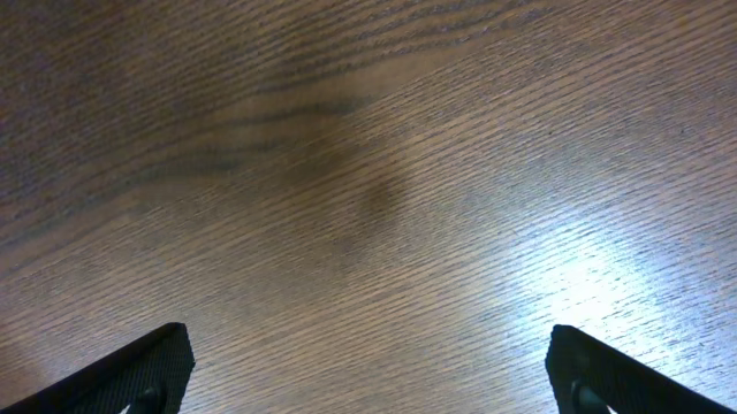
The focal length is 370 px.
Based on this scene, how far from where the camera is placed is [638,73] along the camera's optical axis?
13.7 cm

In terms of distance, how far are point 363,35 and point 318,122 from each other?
36 mm

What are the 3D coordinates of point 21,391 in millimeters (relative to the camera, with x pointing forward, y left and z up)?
(174, 161, -87)

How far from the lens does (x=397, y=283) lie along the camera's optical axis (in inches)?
6.14

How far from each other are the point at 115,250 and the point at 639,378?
18.1cm

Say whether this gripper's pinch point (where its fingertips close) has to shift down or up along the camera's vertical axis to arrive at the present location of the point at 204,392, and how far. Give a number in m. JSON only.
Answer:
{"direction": "down", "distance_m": 0.051}

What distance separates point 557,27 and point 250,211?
0.136m

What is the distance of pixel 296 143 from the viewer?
147 millimetres

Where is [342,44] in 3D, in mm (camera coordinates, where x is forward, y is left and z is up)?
(139, 8, 60)

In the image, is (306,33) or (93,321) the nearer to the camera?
(306,33)

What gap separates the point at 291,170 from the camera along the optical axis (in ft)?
0.488

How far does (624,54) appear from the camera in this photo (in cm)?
13.6

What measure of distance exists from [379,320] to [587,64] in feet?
0.423

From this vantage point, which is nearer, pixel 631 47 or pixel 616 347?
pixel 631 47

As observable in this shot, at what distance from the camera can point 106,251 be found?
0.159m

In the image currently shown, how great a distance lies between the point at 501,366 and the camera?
161 mm

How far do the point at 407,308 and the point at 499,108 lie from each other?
8.9 centimetres

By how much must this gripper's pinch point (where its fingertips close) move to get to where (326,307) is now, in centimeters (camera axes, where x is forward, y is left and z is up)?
(6.5, 1.6, -0.9)

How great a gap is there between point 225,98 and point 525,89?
115 mm

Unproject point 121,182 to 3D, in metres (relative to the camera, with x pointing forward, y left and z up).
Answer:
(0.153, 0.100, 0.010)

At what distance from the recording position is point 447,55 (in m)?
0.139

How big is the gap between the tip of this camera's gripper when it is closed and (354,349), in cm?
7.3

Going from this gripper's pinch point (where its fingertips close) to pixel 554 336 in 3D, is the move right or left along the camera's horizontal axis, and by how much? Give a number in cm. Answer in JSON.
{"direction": "right", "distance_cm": 4.7}

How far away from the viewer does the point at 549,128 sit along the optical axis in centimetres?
14.2
